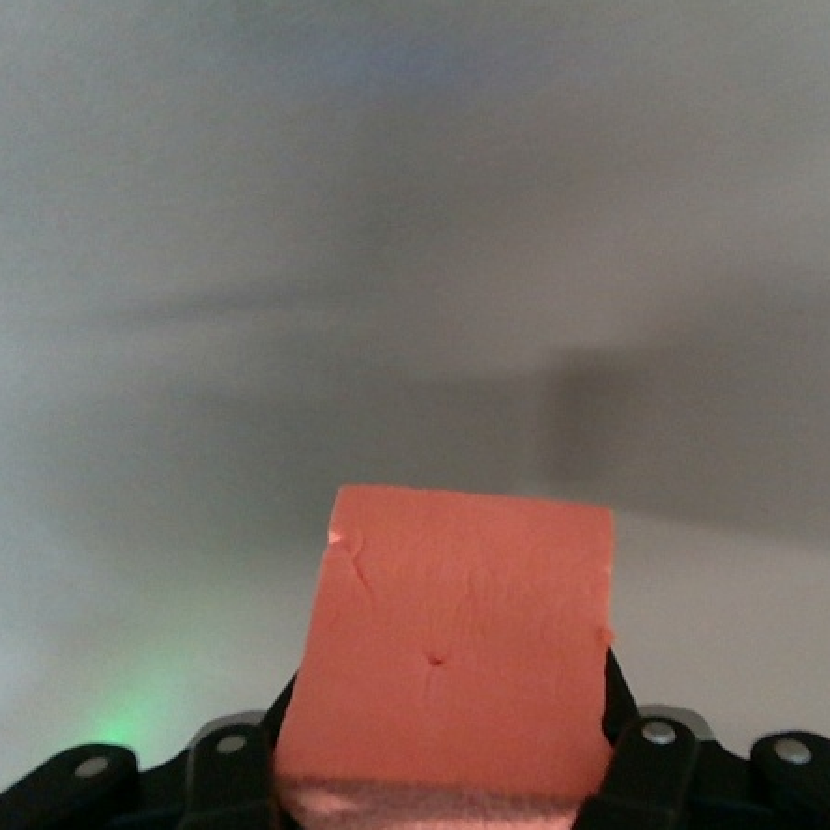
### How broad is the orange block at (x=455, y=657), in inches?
About 2.2in

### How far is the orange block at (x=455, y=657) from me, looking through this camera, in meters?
About 0.137m

